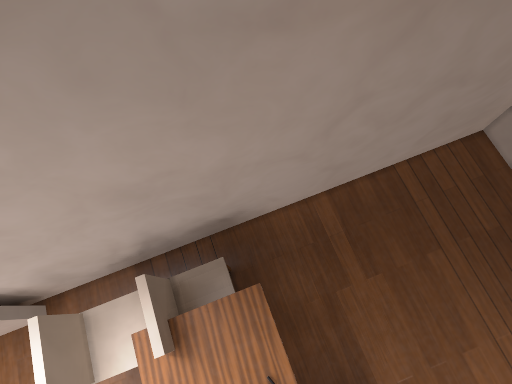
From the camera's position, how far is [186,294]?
7.502 feet

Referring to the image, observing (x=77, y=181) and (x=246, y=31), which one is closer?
(x=246, y=31)

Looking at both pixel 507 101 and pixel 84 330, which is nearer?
pixel 84 330

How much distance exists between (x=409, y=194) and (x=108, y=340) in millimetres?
2697

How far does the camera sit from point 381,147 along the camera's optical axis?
2428 millimetres

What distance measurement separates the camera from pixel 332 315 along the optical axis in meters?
2.606

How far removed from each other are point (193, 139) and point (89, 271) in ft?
5.848

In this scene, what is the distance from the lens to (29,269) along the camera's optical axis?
2048 millimetres

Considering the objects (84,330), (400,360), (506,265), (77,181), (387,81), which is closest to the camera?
(77,181)

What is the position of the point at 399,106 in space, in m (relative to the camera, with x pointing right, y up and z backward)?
(0.838, 0.500, -1.872)

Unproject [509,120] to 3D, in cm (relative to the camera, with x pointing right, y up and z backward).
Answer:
(217.8, 61.4, -275.3)

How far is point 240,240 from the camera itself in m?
2.855

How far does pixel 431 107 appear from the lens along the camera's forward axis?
6.789 ft

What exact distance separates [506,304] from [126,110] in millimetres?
3075

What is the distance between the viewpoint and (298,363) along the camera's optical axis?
8.227ft

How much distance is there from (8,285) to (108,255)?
0.639m

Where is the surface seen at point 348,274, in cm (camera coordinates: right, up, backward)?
(78.0, -69.6, -270.3)

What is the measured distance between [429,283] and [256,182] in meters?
1.720

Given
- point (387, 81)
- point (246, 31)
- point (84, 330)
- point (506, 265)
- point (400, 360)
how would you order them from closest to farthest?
point (246, 31) → point (387, 81) → point (84, 330) → point (400, 360) → point (506, 265)

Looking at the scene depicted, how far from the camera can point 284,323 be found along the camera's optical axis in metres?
2.609

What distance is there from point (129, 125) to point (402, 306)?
247.6 centimetres

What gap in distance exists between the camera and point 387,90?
1.640 metres
